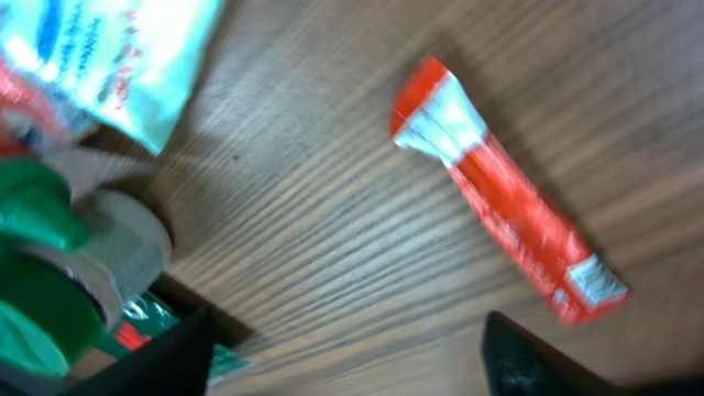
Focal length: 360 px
Relative to the jaws and in their own frame, the red-and-white packet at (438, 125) is 3.4 cm to the right, 3.9 cm up and 6.4 cm forward.
